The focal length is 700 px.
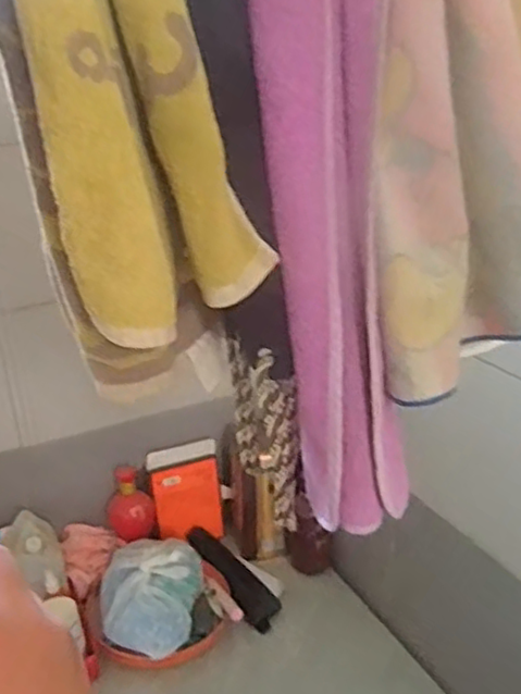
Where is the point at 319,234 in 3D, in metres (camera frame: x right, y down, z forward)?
(0.034, -0.068, 0.444)

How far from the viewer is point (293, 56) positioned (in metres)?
0.41

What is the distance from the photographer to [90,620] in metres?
1.41

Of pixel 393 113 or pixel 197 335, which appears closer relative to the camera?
pixel 393 113

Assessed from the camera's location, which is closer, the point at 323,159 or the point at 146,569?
the point at 323,159

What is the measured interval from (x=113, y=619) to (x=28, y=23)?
117.0cm

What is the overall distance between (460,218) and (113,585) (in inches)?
43.25

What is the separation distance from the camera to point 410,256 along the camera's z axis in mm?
470

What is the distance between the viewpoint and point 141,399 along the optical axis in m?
1.50

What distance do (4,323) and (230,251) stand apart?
1.02 m

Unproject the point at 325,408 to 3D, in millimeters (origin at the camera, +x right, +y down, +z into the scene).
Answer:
(42, 42, 477)

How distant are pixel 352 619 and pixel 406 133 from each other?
1.19 m

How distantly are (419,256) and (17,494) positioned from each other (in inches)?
48.65

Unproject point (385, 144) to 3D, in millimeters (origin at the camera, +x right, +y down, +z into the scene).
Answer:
(77, -128, 467)

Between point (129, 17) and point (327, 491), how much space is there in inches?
12.82

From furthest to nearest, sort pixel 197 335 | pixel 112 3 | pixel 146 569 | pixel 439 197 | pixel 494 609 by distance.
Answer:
1. pixel 146 569
2. pixel 494 609
3. pixel 197 335
4. pixel 439 197
5. pixel 112 3

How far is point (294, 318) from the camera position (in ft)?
1.53

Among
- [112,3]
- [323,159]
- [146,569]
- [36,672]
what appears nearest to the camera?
[36,672]

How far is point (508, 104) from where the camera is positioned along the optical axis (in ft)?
1.56

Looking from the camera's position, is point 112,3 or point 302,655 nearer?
point 112,3

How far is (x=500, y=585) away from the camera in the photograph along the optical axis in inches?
46.37

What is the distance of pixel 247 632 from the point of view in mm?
1358

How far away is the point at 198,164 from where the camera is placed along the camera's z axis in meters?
0.41
